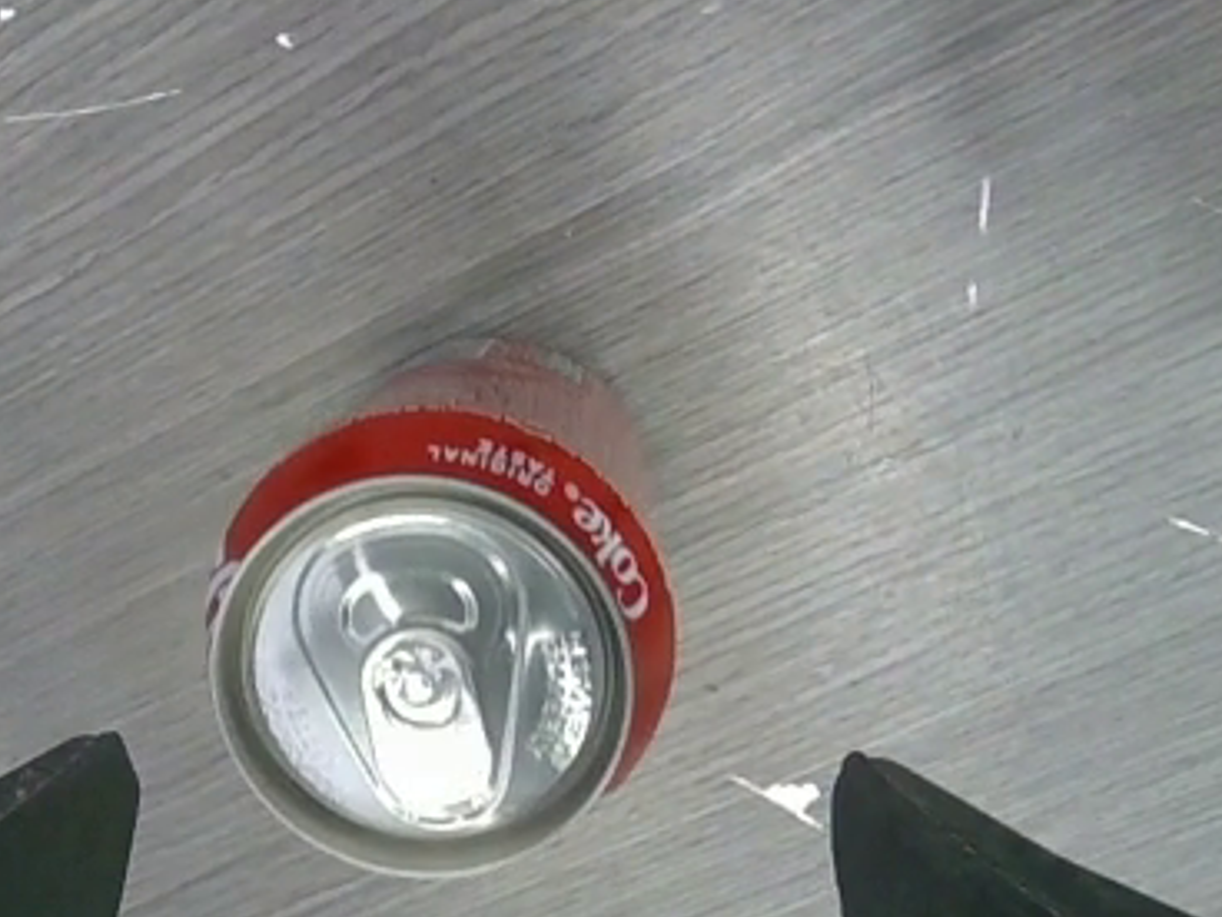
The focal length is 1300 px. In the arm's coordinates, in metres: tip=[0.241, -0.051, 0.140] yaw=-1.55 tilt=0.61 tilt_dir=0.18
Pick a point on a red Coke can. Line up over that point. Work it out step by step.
Red Coke can: at (433, 646)
Where the gripper would land: (496, 714)
Error right in the image ≈ -0.008 m
Error up in the image ≈ 0.009 m
Image right, in the arm's axes = (cos(yaw), sin(yaw)) = (cos(-1.55), sin(-1.55)) = (0.021, -1.000)
Image up, in the arm's axes = (-sin(yaw), cos(yaw)) = (1.000, 0.021)
Move = error right × image right + error up × image up = -0.008 × (0.021, -1.000) + 0.009 × (1.000, 0.021) = (0.009, 0.008) m
Target = tip + move = (0.241, -0.051) + (0.009, 0.008) = (0.250, -0.043) m
Length of the move = √(0.009² + 0.008²) = 0.012 m
Lined up before the move (within 0.02 m)? 0.012 < 0.02, so yes
